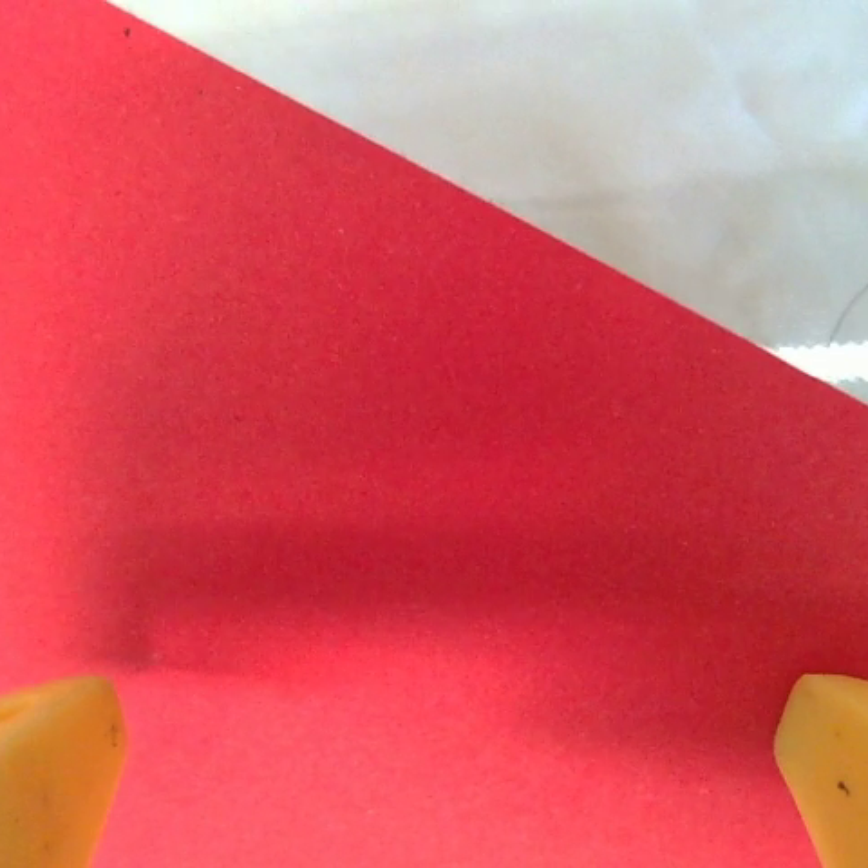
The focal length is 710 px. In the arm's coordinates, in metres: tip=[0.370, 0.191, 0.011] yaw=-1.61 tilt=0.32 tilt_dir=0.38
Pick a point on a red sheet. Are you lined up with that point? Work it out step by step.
Red sheet: at (418, 471)
Going straight down, the gripper lands at: (461, 700)
Error right in the picture: about -0.004 m
Error up in the picture: about 0.032 m
Picture right, in the arm's axes = (cos(yaw), sin(yaw)) = (cos(-1.61), sin(-1.61)) = (-0.039, -0.999)
Picture up, in the arm's axes = (-sin(yaw), cos(yaw)) = (0.999, -0.039)
Move = error right * picture right + error up * picture up = -0.004 * (-0.039, -0.999) + 0.032 * (0.999, -0.039) = (0.032, 0.003) m
Goal = tip + move = (0.370, 0.191) + (0.032, 0.003) = (0.402, 0.194) m
Length of the move = sqrt(0.032^2 + 0.003^2) = 0.032 m
Lined up (within 0.02 m)? 0.032 >= 0.02, so no
